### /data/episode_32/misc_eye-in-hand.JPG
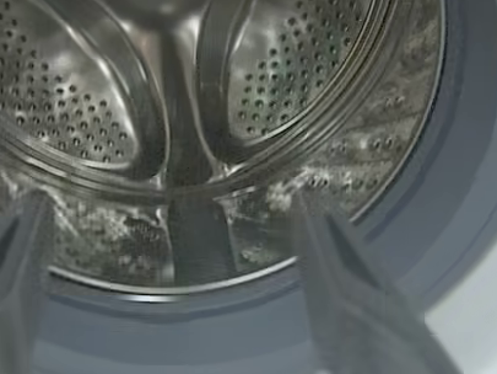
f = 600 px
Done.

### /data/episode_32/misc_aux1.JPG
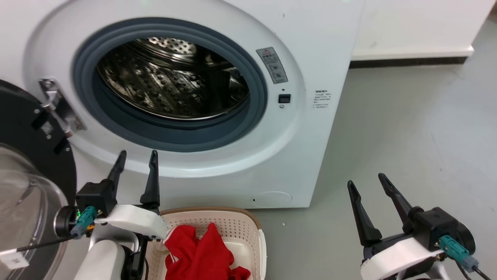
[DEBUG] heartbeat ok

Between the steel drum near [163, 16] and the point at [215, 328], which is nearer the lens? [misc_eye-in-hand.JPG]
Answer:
The point at [215, 328].
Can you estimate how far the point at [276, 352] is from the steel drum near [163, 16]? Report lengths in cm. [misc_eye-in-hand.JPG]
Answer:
41.0 centimetres.
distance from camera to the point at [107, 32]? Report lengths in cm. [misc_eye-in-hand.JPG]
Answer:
63.4 centimetres.
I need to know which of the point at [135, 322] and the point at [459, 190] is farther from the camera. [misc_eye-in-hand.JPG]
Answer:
The point at [135, 322].
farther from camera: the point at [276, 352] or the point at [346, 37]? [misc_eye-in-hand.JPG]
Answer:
The point at [346, 37].
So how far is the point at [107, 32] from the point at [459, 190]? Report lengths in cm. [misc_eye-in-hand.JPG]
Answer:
43.6 centimetres.
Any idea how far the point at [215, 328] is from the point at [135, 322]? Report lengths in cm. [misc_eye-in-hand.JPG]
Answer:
5.2 centimetres.
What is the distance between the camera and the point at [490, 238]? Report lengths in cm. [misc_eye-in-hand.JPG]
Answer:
33.5 centimetres.
